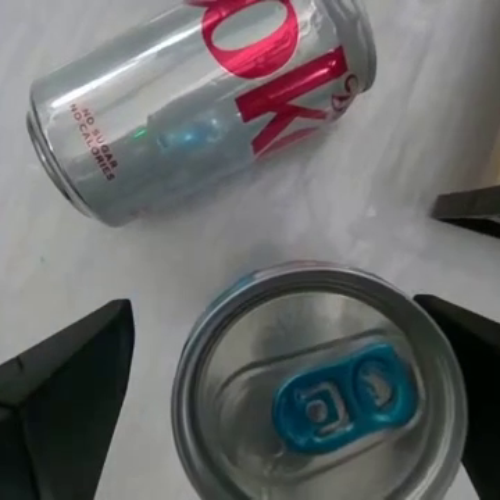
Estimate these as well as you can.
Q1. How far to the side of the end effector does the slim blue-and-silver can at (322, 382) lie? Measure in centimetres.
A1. 0.6 right

